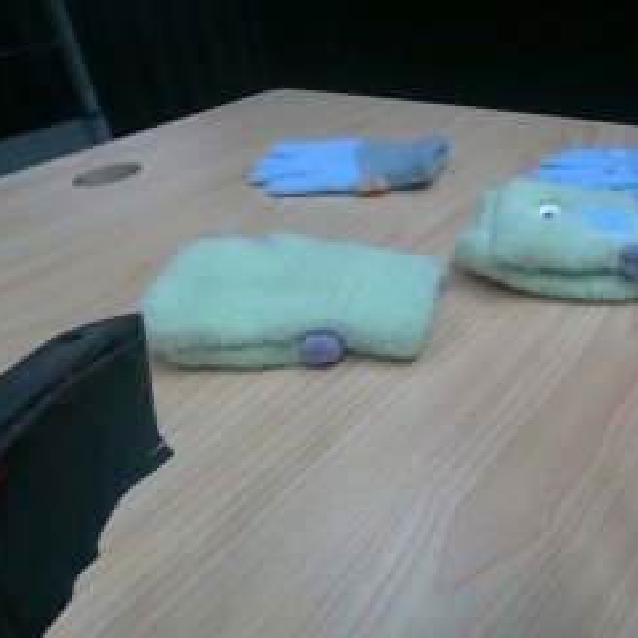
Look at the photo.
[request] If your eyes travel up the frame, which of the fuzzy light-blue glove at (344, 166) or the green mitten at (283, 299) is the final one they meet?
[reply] the fuzzy light-blue glove
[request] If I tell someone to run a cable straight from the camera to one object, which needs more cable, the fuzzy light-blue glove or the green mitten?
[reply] the fuzzy light-blue glove
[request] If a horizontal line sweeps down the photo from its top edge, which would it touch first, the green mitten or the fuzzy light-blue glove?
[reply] the fuzzy light-blue glove
